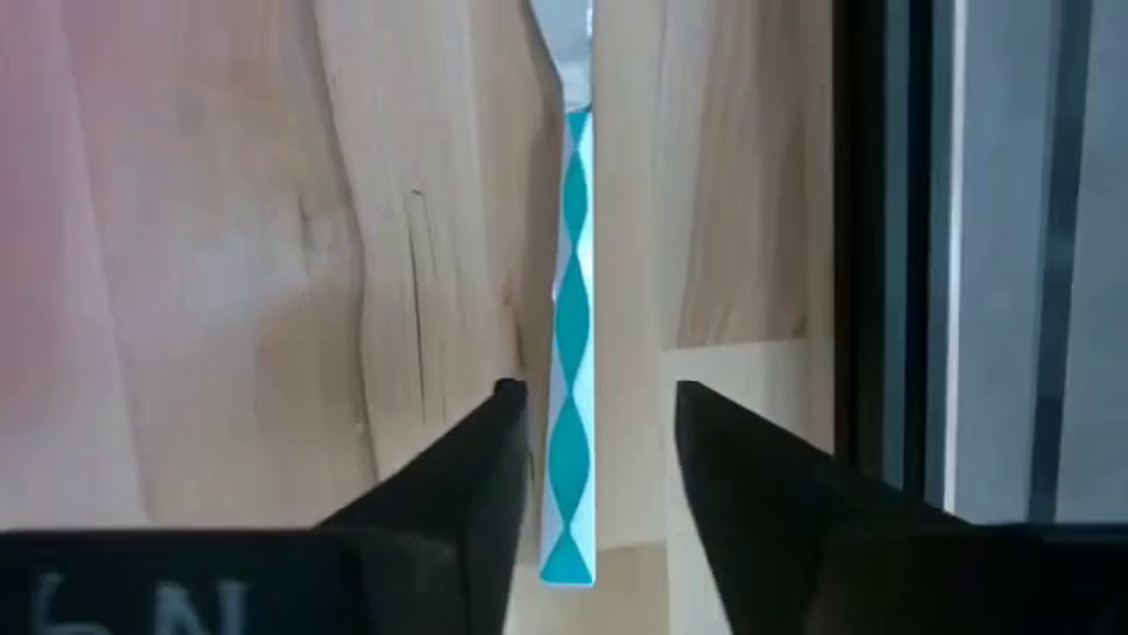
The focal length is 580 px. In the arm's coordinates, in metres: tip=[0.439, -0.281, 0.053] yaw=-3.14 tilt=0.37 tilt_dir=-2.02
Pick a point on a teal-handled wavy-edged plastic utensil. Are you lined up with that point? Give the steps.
Teal-handled wavy-edged plastic utensil: pixel (571, 336)
Going straight down, the gripper lands at: (577, 382)
Gap right in the image ~ -0.001 m
Gap up in the image ~ 0.011 m
Image right, in the arm's axes = (cos(yaw), sin(yaw)) = (cos(-3.14), sin(-3.14)) = (-1.000, -0.002)
Image up, in the arm's axes = (-sin(yaw), cos(yaw)) = (0.002, -1.000)
Move = gap right * image right + gap up * image up = -0.001 * (-1.000, -0.002) + 0.011 * (0.002, -1.000) = (0.001, -0.011) m
Goal = tip + move = (0.439, -0.281) + (0.001, -0.011) = (0.440, -0.292) m
Distance to move = sqrt(0.001**2 + (-0.011)**2) = 0.011 m
Lined up (within 0.02 m)? 0.011 < 0.02, so yes
